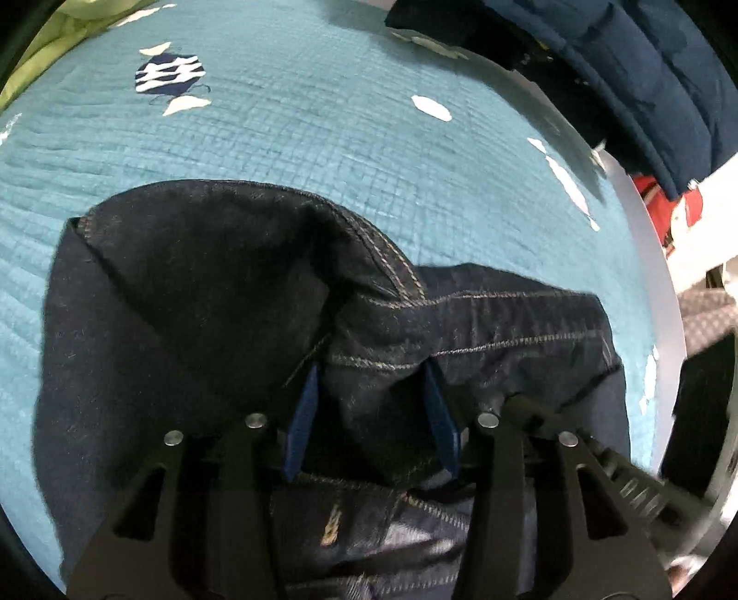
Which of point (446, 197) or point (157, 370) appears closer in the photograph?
point (157, 370)

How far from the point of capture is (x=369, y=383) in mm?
116

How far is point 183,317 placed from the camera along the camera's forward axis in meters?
0.11

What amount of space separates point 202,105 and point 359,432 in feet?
0.75

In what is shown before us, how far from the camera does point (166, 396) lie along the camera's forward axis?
9.3 centimetres

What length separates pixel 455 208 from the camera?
0.20 meters

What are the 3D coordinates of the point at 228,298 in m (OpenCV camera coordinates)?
(-0.062, -0.001, 0.115)

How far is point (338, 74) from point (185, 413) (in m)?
0.29

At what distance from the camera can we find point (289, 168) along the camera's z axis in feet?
0.50

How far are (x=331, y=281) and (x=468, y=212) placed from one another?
13.4 cm

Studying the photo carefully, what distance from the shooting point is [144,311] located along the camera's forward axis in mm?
100

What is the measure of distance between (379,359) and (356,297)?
0.03 m

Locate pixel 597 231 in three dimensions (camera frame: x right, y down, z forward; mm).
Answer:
(354, -105, 327)

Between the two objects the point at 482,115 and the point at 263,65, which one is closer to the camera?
the point at 263,65

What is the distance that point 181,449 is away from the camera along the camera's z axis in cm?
5.9

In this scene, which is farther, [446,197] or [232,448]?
[446,197]

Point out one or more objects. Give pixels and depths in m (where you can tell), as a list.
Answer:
- navy quilted jacket (646, 69)
- teal bedspread (300, 129): 0.166 m

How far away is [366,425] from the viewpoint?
113 millimetres
